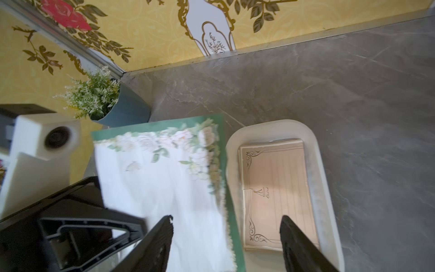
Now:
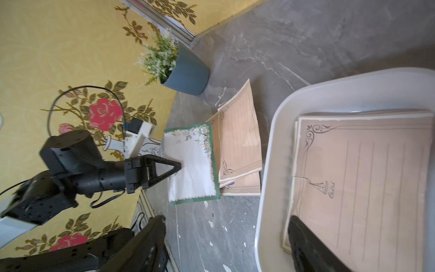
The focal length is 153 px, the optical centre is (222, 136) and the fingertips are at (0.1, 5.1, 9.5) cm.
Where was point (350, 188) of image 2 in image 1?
[277, 188]
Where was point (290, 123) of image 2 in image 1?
[236, 151]
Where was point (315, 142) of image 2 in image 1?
[252, 163]
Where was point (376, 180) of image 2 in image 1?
[287, 180]
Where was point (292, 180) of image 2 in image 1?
[242, 193]
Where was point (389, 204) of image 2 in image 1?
[295, 192]
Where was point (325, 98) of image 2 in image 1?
[255, 134]
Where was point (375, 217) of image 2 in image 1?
[291, 201]
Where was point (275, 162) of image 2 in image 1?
[231, 181]
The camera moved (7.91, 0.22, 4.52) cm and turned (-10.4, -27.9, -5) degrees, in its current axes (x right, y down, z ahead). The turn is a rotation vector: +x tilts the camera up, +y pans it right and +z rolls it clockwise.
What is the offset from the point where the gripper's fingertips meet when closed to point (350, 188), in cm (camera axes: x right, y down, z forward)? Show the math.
In image 1: (277, 188)
Lens distortion: small
Without the rotation = (277, 188) rotated by (10.4, 27.9, 5) degrees = (376, 181)
Shift in x = 376 - 350 = 26 px
Pixels from centre = 376 - 222 = 154 px
Depth = (focal length · move right - pixels from centre · move ahead) / shift = (153 · 7.91 - 154 · 4.52) / 26 = (1210.23 - 696.08) / 26 = 514.15 / 26 = 19.8 cm
Right of the camera ≈ 16.6 cm
Down from the camera ≈ 6.2 cm
Offset = (right, down, depth) - fingertips = (16.6, 6.2, 19.8) - (0.1, 5.1, 9.5) = (16.5, 1.1, 10.3) cm
If I closed now, would that point be between the fingertips? no
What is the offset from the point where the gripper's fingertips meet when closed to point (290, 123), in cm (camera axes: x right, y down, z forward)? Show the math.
In image 1: (236, 151)
Lens distortion: small
Without the rotation = (236, 151) rotated by (10.4, 27.9, 5) degrees = (321, 128)
Shift in x = 321 - 290 = 31 px
Pixels from centre = 321 - 222 = 99 px
Depth = (focal length · move right - pixels from centre · move ahead) / shift = (153 · 7.91 - 99 · 4.52) / 31 = (1210.23 - 447.48) / 31 = 762.75 / 31 = 24.6 cm
Right of the camera = (x - centre x) · depth / focal length = (290 - 222) · 24.6 / 153 = 10.9 cm
Down from the camera = (y - centre y) · depth / focal length = (123 - 136) · 24.6 / 153 = -2.1 cm
Offset = (right, down, depth) - fingertips = (10.9, -2.1, 24.6) - (0.1, 5.1, 9.5) = (10.8, -7.2, 15.1) cm
If I closed now, would that point be between the fingertips? no
